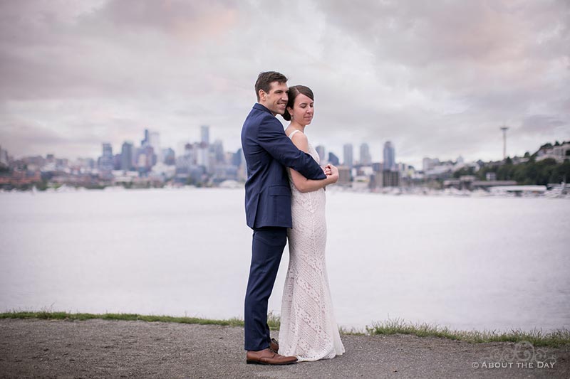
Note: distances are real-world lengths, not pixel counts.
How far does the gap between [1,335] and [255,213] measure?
11.7ft

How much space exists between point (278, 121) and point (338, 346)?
2340 mm

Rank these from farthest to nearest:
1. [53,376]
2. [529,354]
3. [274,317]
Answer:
[274,317], [529,354], [53,376]

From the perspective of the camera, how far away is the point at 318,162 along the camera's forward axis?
5664 mm

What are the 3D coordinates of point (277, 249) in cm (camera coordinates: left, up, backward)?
(7, -58, -535)

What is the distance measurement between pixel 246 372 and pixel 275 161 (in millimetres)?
1963

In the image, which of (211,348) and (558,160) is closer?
(211,348)

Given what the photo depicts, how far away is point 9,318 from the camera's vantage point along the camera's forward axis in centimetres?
777

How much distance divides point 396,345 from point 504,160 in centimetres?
7434

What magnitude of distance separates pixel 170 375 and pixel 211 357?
76 cm

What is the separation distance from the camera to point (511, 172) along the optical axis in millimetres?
72938

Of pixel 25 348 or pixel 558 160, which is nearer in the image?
pixel 25 348

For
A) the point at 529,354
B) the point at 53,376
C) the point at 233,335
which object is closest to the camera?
the point at 53,376

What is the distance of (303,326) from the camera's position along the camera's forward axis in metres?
5.44

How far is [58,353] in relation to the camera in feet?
18.3

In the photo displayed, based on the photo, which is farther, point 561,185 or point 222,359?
point 561,185

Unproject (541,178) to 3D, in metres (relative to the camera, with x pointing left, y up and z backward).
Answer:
(-30.94, 1.37, -66.62)

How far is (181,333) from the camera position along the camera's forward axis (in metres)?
6.80

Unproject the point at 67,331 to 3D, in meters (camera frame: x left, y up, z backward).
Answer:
(2.67, -1.74, -6.78)

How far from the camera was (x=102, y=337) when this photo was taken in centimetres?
645

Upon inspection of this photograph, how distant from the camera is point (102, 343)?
6.13 meters

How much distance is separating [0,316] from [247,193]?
4.76 meters

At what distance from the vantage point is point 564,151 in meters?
55.1
